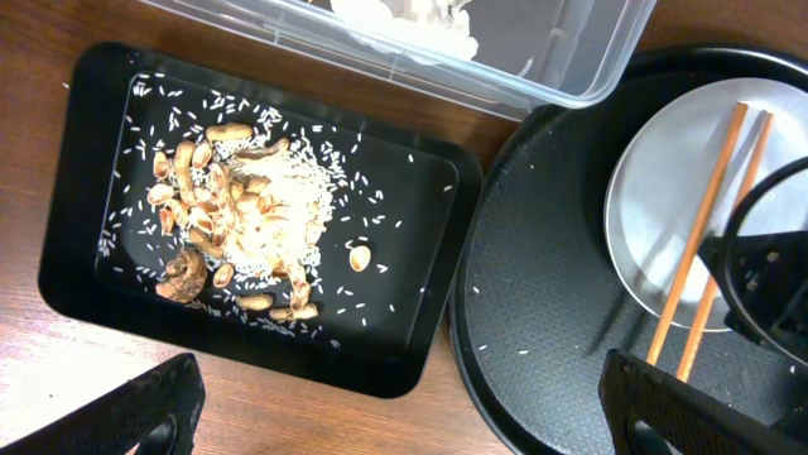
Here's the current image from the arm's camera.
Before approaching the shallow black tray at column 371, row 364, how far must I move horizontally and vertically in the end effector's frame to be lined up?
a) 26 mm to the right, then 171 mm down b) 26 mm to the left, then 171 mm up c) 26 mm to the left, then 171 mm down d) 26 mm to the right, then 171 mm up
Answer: c
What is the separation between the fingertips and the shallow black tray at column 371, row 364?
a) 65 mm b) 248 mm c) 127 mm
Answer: b
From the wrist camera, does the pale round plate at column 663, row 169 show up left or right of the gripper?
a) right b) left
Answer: a
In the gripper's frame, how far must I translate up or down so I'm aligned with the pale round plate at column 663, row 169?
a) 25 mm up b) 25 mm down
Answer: b
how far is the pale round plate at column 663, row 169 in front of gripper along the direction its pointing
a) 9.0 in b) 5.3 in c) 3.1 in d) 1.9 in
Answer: a
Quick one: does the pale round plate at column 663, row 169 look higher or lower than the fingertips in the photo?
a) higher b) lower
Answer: a
